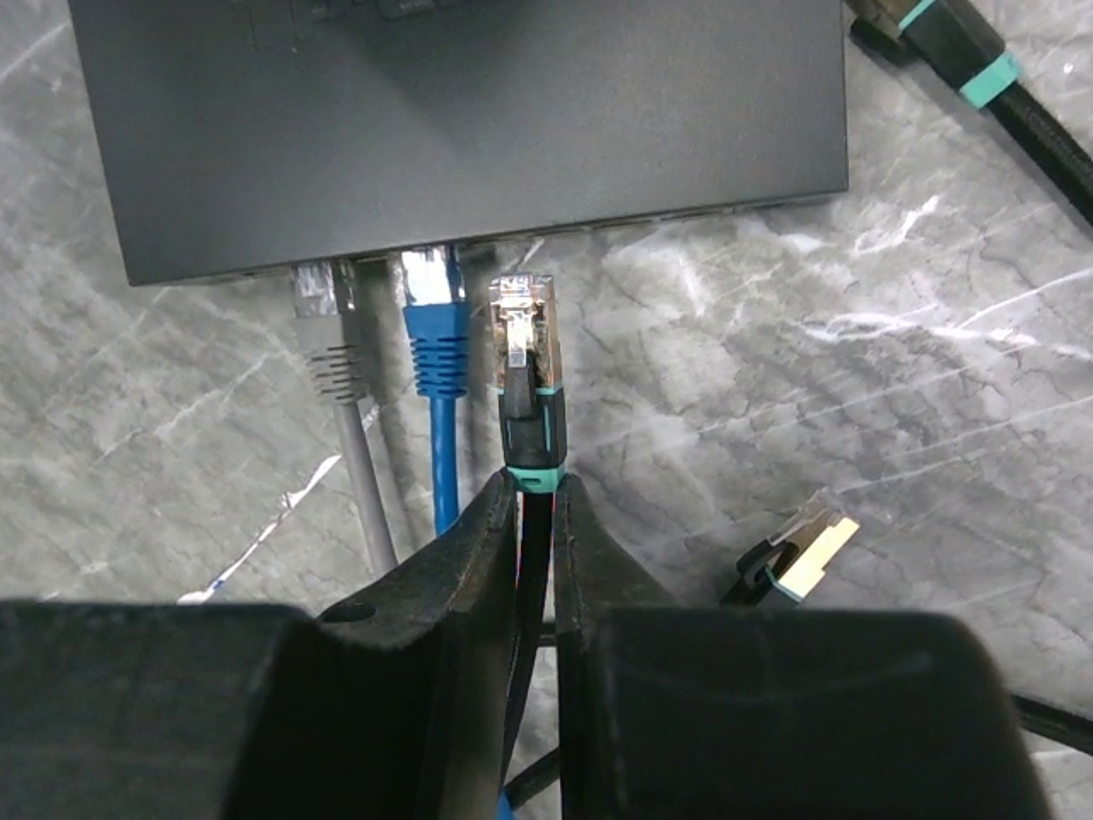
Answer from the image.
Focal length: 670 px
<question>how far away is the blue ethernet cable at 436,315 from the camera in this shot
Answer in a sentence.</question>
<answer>The blue ethernet cable at 436,315 sits about 15.0 cm away.</answer>
